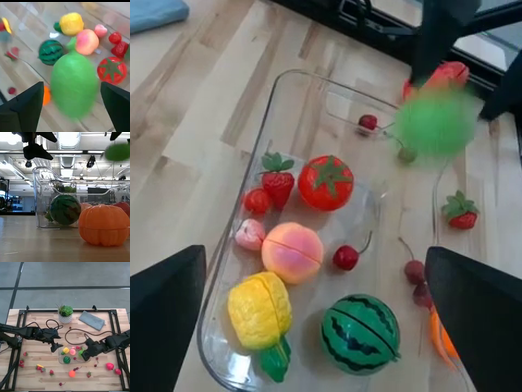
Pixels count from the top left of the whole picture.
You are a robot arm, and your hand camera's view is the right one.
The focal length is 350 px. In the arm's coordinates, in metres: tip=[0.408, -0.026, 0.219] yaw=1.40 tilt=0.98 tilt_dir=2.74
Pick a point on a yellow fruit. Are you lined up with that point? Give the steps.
Yellow fruit: at (259, 308)
Where the gripper would land, going straight down: (214, 366)
Error right in the picture ≈ 0.023 m
Error up in the picture ≈ 0.032 m
Picture right, in the arm's axes = (cos(yaw), sin(yaw)) = (cos(1.40), sin(1.40)) = (0.170, 0.985)
Picture up, in the arm's axes = (-sin(yaw), cos(yaw)) = (-0.985, 0.170)
Move = error right * picture right + error up * picture up = 0.023 * (0.170, 0.985) + 0.032 * (-0.985, 0.170) = (-0.028, 0.028) m
Goal = tip + move = (0.408, -0.026) + (-0.028, 0.028) = (0.380, 0.002) m
Length of the move = sqrt((-0.028)^2 + 0.028^2) = 0.040 m
Lined up (within 0.02 m)? 0.040 >= 0.02, so no
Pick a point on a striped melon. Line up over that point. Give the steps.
Striped melon: at (362, 332)
Where the gripper would land, going straight down: (214, 366)
Error right in the picture ≈ 0.099 m
Error up in the picture ≈ 0.018 m
Picture right, in the arm's axes = (cos(yaw), sin(yaw)) = (cos(1.40), sin(1.40)) = (0.170, 0.985)
Picture up, in the arm's axes = (-sin(yaw), cos(yaw)) = (-0.985, 0.170)
Move = error right * picture right + error up * picture up = 0.099 * (0.170, 0.985) + 0.018 * (-0.985, 0.170) = (-0.001, 0.101) m
Goal = tip + move = (0.408, -0.026) + (-0.001, 0.101) = (0.407, 0.075) m
Length of the move = sqrt((-0.001)^2 + 0.101^2) = 0.101 m
Lined up already (within 0.02 m)? 0.101 >= 0.02, so no
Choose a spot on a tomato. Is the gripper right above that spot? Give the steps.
Tomato: at (326, 181)
Where the gripper would land, going straight down: (214, 366)
Error right in the picture ≈ 0.079 m
Error up in the picture ≈ 0.154 m
Picture right, in the arm's axes = (cos(yaw), sin(yaw)) = (cos(1.40), sin(1.40)) = (0.170, 0.985)
Picture up, in the arm's axes = (-sin(yaw), cos(yaw)) = (-0.985, 0.170)
Move = error right * picture right + error up * picture up = 0.079 * (0.170, 0.985) + 0.154 * (-0.985, 0.170) = (-0.138, 0.104) m
Goal = tip + move = (0.408, -0.026) + (-0.138, 0.104) = (0.270, 0.078) m
Length of the move = sqrt((-0.138)^2 + 0.104^2) = 0.173 m
Lined up (within 0.02 m)? 0.173 >= 0.02, so no
